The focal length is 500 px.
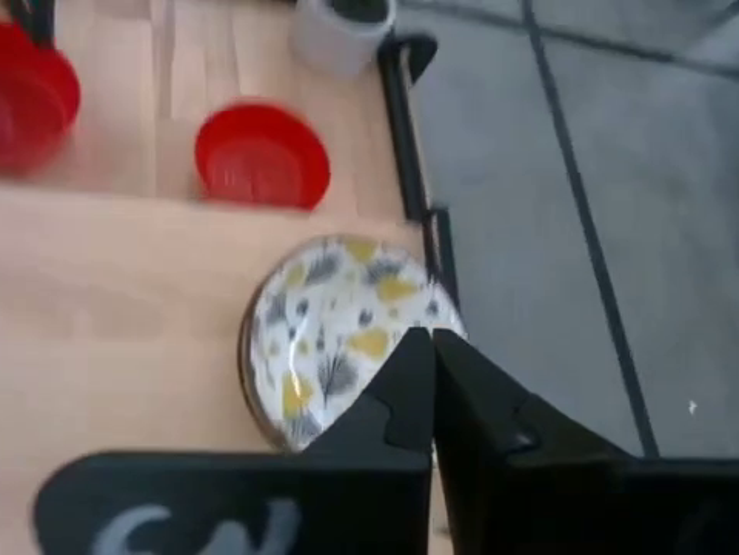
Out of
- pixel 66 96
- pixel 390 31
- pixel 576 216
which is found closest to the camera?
pixel 66 96

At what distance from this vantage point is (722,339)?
6.011 ft

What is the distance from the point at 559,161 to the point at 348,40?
58.35 inches

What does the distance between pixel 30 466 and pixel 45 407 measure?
2.6 cm

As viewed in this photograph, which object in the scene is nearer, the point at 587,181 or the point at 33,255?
the point at 33,255

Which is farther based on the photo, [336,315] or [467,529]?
[336,315]

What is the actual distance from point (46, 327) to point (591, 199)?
6.009ft

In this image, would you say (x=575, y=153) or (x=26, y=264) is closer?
(x=26, y=264)

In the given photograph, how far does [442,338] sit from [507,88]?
1.878m

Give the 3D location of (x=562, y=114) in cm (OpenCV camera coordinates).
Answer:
(73.1, -61.3, 184.9)

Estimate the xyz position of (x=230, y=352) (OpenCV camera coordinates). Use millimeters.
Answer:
(-79, 42, 283)

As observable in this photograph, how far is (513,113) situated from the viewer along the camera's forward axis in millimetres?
1750

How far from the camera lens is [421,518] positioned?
34 mm

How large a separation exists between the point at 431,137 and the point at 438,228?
4.150 feet

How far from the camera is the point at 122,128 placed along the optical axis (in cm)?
42.9

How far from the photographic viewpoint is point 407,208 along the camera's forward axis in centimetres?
51.8

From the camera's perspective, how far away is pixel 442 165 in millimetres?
1552

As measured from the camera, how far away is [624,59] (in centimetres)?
212.3

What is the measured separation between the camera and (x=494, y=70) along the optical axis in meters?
1.778

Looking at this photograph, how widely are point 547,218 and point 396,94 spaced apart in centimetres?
125.4

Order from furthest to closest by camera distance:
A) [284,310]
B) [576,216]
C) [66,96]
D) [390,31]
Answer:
[576,216] > [390,31] > [66,96] > [284,310]

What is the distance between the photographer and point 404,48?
54.9cm

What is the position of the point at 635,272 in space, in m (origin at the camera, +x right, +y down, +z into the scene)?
(0.954, -0.019, 1.749)
